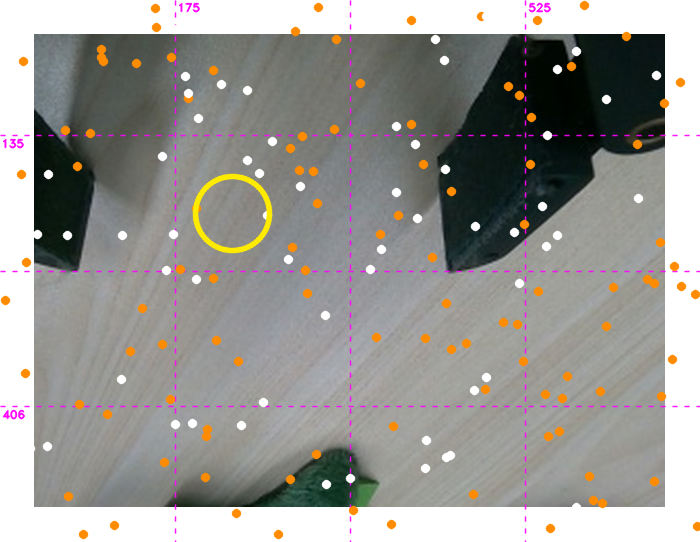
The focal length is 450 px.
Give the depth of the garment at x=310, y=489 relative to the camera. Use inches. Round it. About 6 in
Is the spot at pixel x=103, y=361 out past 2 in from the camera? Yes
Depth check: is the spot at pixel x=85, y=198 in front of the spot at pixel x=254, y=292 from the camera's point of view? Yes
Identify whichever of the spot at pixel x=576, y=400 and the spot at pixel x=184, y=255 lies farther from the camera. The spot at pixel x=576, y=400
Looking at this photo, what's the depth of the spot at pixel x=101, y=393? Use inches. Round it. About 5 in
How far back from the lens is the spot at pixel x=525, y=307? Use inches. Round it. About 5 in
